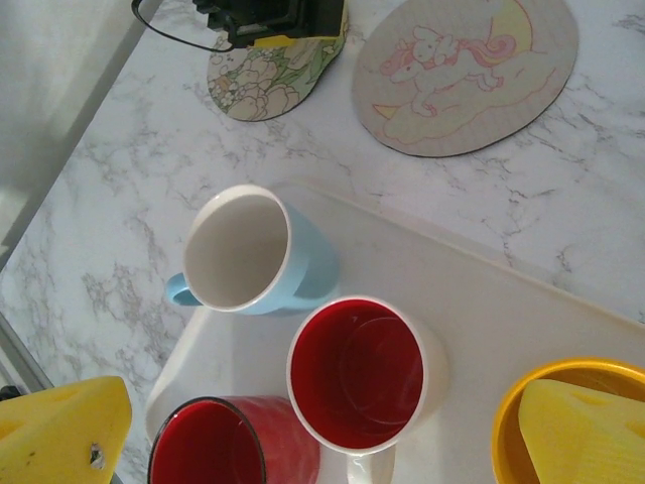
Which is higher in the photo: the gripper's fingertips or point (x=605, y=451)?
the gripper's fingertips

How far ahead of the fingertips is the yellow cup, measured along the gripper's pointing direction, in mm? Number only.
63

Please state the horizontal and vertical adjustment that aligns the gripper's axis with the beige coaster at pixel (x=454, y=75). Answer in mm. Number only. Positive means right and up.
107, 64

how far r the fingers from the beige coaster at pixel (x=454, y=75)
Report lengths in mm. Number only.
318

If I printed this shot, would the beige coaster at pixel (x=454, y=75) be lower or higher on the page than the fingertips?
higher

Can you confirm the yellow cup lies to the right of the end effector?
yep

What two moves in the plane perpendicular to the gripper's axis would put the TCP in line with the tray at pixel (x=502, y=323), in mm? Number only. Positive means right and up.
119, -86

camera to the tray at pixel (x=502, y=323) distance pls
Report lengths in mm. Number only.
265

